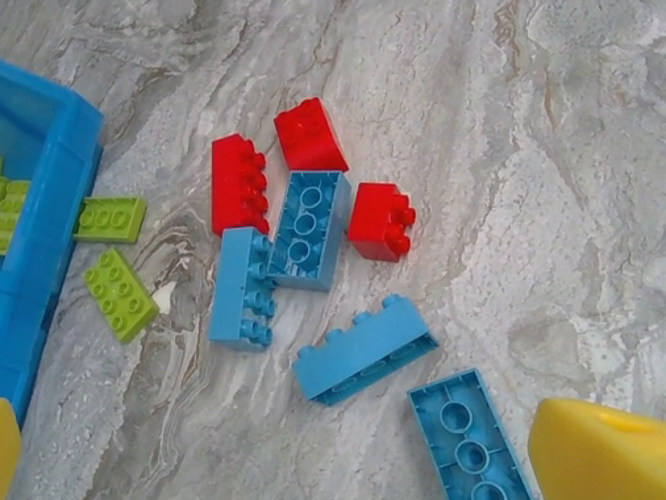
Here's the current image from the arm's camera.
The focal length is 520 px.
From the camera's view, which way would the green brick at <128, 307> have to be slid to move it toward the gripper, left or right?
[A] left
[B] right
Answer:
B
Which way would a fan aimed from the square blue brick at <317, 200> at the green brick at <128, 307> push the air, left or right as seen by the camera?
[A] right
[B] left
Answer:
B
